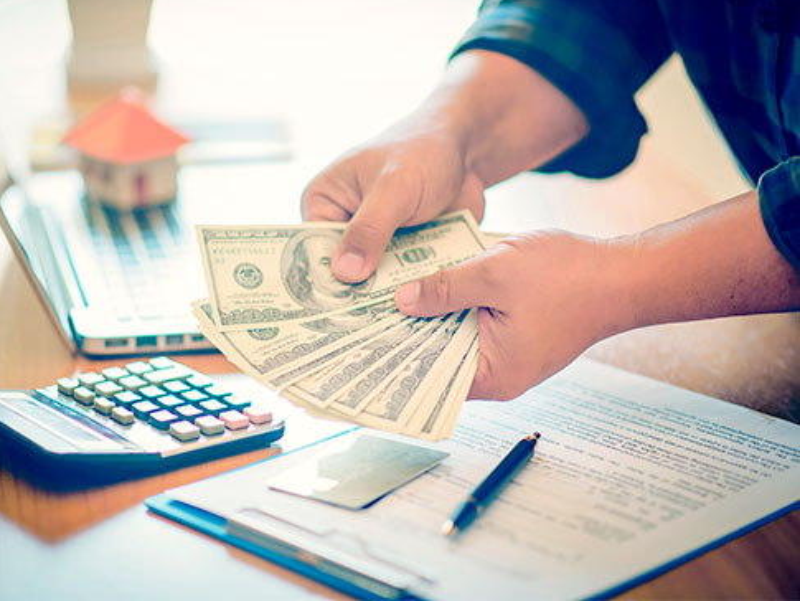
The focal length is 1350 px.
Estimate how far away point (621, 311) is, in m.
0.703
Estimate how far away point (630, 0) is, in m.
0.896
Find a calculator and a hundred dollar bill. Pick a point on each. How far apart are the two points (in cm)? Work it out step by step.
Calculator: pixel (124, 416), depth ≈ 64.9 cm
Hundred dollar bill: pixel (307, 271), depth ≈ 75.5 cm
Gap in the image plane ≈ 11.0 cm
Depth gap = 75.5 − 64.9 = 10.6 cm
Straight-line distance = √(gap in the image plane² + depth gap²) = √(11.0² + 10.6²) = 15.3 cm
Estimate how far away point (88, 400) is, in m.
0.664
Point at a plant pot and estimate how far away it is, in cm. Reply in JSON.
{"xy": [109, 32], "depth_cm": 136.5}
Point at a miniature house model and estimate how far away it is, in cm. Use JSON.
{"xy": [127, 154], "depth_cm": 97.5}
